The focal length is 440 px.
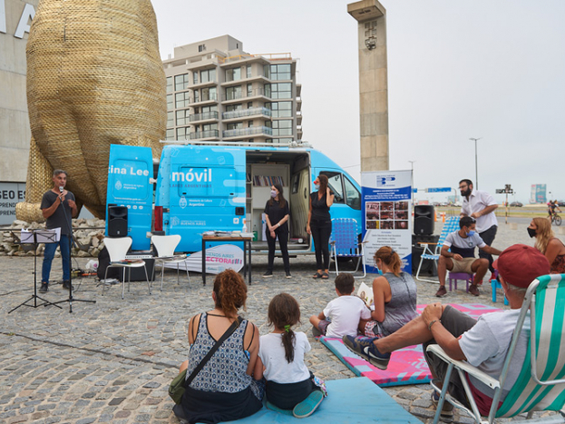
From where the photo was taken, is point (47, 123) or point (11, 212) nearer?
point (47, 123)

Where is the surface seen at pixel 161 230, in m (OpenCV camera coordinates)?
(-2.10, 0.31, 7.70)

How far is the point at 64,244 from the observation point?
626 cm

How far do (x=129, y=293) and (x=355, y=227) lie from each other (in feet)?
13.4

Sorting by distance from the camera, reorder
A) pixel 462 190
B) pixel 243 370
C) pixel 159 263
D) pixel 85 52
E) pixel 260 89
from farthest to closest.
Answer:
pixel 260 89 > pixel 85 52 > pixel 159 263 > pixel 462 190 > pixel 243 370

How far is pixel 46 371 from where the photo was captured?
3.37 m

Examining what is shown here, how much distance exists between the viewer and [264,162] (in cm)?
997

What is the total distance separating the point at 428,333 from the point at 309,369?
1.29 meters

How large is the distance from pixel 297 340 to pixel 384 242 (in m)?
5.73

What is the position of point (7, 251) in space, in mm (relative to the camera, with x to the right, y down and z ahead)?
(-7259, 1054, 11640)

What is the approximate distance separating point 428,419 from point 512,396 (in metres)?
0.78

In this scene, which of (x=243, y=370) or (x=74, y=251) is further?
(x=74, y=251)

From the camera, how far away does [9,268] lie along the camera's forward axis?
30.3 feet

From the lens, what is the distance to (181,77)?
219ft

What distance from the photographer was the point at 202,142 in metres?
8.56

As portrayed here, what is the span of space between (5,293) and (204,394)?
5.33 m

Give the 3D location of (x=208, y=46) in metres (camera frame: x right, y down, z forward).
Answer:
(-11.61, -25.77, 69.27)

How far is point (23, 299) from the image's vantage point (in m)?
5.99

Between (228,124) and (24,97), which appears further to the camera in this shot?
(228,124)

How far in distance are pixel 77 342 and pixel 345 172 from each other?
231 inches

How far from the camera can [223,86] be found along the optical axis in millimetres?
62067

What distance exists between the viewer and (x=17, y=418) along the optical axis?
2.62 meters

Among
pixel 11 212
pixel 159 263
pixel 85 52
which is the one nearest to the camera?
pixel 159 263
